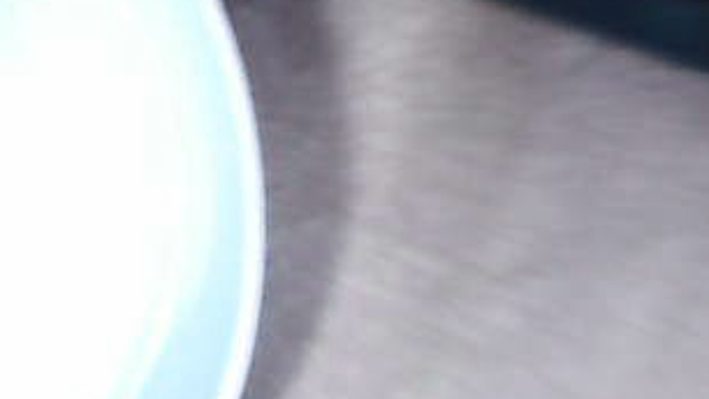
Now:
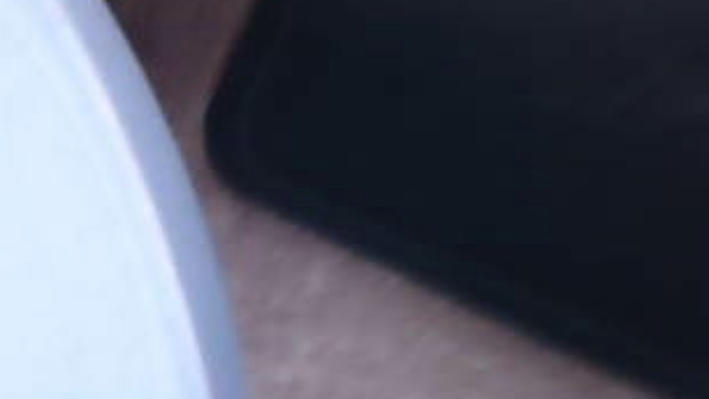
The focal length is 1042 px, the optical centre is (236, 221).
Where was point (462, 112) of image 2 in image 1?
out of view
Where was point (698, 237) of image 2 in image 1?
out of view
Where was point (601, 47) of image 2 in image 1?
out of view
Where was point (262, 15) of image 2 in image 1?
out of view
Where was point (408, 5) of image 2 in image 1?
out of view
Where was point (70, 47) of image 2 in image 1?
moved
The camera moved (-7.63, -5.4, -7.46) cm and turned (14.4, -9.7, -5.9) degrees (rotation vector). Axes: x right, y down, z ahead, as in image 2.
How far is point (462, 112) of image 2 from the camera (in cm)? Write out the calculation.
Same point in image 1: out of view, so can't triangulate
Depth ≈ 30.9 cm
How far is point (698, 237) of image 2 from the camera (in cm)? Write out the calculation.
Same point in image 1: out of view, so can't triangulate
Depth ≈ 28.1 cm
